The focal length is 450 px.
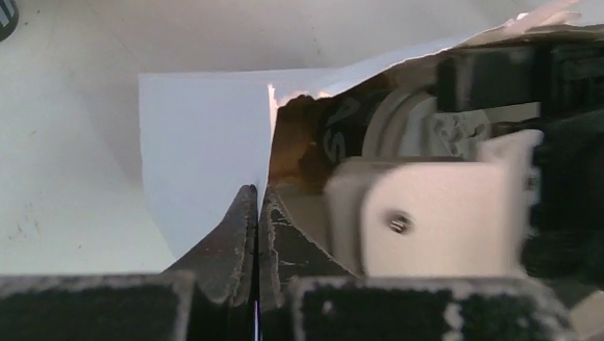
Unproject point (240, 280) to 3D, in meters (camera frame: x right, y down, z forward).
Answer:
(-0.011, 0.019, 0.077)

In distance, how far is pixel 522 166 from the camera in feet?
0.46

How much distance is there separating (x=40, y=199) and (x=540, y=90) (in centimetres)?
38.6

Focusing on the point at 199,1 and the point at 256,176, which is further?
the point at 199,1

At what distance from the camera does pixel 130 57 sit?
0.44 metres

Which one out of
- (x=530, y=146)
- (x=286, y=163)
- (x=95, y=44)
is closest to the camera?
(x=530, y=146)

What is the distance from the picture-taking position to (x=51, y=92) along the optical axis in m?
0.41

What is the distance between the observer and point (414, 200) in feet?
0.38

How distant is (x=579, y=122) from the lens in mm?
157

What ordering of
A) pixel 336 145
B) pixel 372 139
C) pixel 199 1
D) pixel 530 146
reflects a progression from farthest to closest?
pixel 199 1 → pixel 336 145 → pixel 372 139 → pixel 530 146

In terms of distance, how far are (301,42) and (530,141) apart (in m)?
0.37

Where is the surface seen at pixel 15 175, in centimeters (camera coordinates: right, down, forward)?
(-25.8, 0.5, 38.0)

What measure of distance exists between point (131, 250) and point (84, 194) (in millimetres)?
66

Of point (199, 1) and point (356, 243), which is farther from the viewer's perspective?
point (199, 1)

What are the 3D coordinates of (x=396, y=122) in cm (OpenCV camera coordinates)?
(5.3, -2.8, 25.9)

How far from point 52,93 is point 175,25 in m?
0.14

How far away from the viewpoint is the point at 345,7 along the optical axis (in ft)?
1.69

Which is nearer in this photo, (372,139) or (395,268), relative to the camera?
(395,268)

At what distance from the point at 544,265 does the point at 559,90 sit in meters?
0.07

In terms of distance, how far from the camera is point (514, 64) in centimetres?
17.3

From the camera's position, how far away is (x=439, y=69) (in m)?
0.16

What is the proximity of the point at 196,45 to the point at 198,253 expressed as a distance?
1.338 feet

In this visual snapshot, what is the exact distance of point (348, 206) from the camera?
123 millimetres
